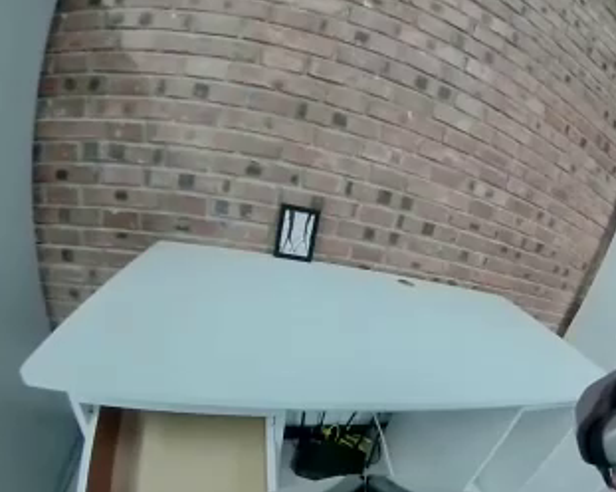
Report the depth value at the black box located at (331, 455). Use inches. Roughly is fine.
about 38 inches
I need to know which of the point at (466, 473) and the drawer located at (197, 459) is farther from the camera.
the point at (466, 473)
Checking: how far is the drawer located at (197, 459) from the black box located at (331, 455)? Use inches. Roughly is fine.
about 28 inches
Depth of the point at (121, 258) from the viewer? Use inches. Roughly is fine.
about 34 inches
